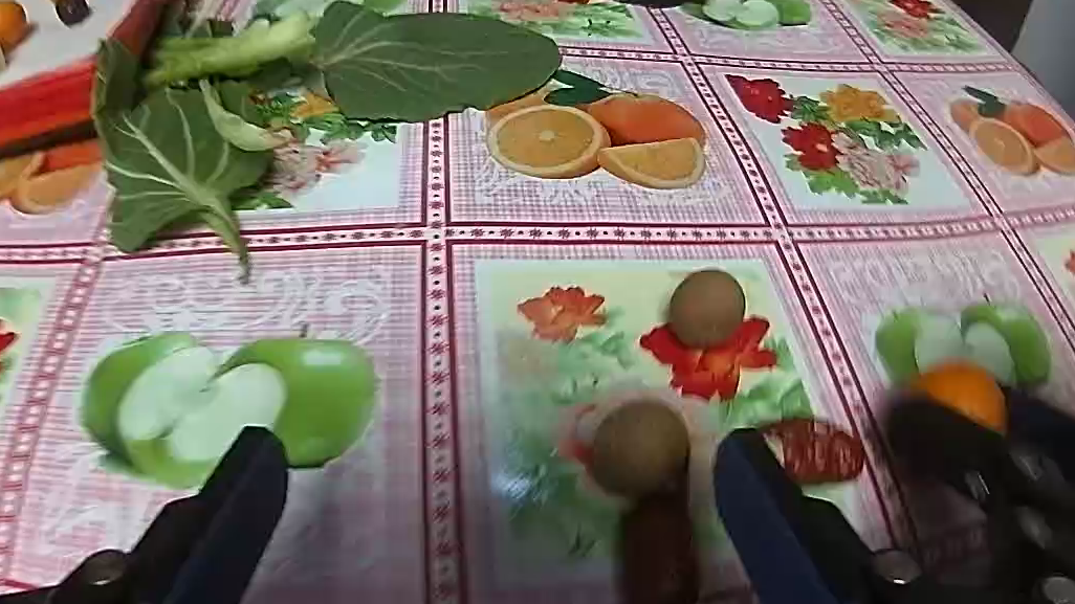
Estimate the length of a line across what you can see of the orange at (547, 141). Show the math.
Physical size ≈ 4.5 cm
Edge pixels: (486, 137), (605, 146)
Apparent size = √((605 − 486)² + (146 − 137)²) = 119 px
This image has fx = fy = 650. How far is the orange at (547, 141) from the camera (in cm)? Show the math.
Depth = focal length × physical size / apparent size = 650 × 4.5 / 119 = 24.6 cm
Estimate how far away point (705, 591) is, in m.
0.131
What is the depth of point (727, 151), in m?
0.245
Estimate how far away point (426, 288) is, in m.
0.189
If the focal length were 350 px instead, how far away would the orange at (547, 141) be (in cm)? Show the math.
Depth = focal length × physical size / apparent size = 350 × 4.5 / 119 = 13.2 cm
